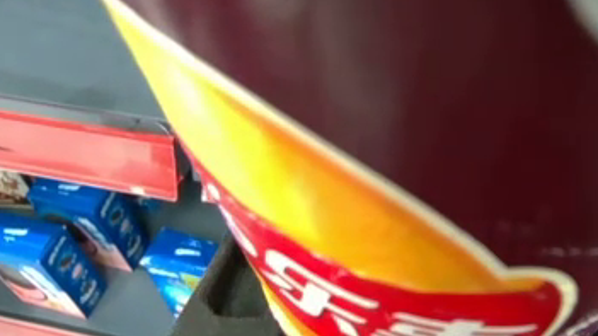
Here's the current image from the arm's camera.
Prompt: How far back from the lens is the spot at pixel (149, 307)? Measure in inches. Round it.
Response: About 29 in.

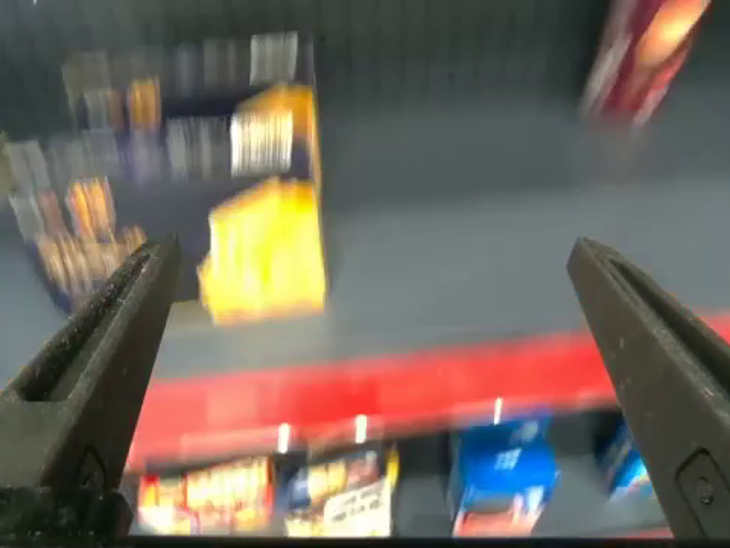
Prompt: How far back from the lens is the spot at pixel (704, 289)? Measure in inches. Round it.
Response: About 12 in.

